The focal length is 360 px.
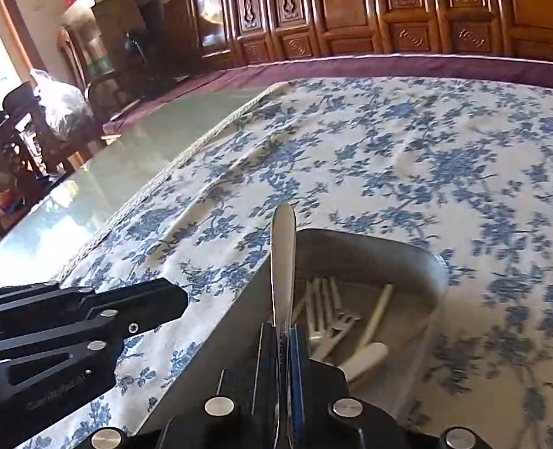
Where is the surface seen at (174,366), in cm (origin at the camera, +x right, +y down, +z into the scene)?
(-8.2, 11.3, 26.6)

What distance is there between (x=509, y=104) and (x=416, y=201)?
0.920 feet

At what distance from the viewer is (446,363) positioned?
204mm

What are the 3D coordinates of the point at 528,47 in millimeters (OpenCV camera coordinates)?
(798, -586, 846)

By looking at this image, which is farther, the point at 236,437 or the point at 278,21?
the point at 278,21

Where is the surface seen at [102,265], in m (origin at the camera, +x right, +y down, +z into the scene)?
(-0.216, 0.049, 0.410)

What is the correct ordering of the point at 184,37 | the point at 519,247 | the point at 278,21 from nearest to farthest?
the point at 519,247 → the point at 278,21 → the point at 184,37

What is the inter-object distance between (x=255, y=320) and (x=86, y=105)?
6.015 feet

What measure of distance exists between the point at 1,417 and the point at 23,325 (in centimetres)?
7.9

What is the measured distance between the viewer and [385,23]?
3.672 feet

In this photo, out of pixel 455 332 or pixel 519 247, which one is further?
pixel 519 247

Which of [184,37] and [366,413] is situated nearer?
[366,413]

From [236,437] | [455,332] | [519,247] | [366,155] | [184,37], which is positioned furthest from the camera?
[184,37]

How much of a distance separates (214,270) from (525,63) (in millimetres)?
1094

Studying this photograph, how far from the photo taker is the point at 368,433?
0.220 feet

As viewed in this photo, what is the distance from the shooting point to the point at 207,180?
0.495m

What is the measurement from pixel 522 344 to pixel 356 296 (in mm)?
130

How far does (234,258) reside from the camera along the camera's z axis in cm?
34.7

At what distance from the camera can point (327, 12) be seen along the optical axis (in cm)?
123.0

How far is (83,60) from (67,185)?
132.2cm

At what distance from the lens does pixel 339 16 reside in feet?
3.971

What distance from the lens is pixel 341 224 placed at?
342mm

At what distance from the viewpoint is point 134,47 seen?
1583 millimetres
